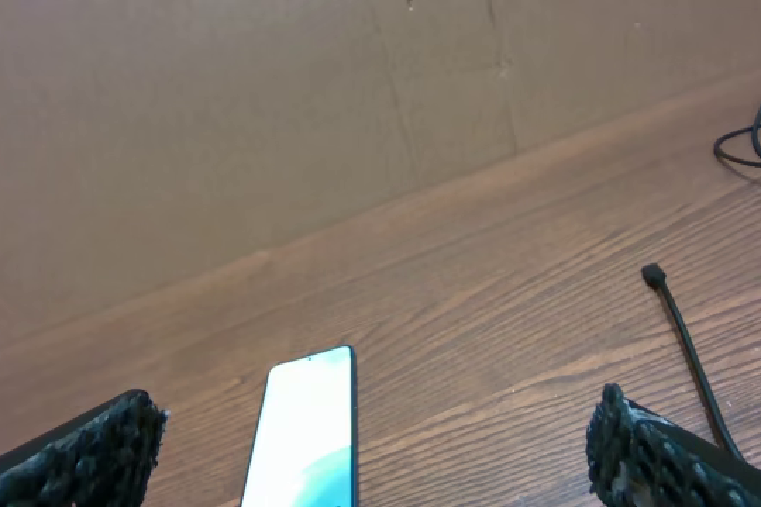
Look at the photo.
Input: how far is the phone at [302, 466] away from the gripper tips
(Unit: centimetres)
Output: 22.9 cm from the fingertips.
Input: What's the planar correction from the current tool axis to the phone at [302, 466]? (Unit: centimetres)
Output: It's 5.0 cm left and 18.0 cm down in the gripper's frame.
